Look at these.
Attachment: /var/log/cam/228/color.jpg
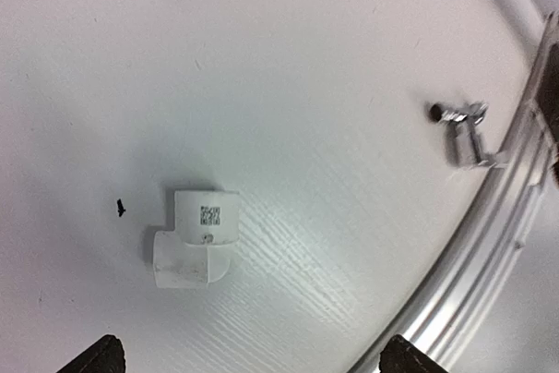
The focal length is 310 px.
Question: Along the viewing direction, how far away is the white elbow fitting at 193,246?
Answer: 17 centimeters

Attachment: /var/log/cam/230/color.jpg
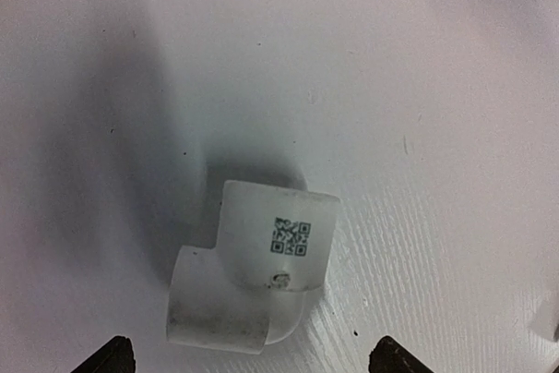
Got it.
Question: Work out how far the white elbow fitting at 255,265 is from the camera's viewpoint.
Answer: 9 centimeters

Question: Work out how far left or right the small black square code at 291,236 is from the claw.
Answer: right: 1 centimeter

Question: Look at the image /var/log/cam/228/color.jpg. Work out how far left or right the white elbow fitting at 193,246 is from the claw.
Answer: left: 3 centimeters

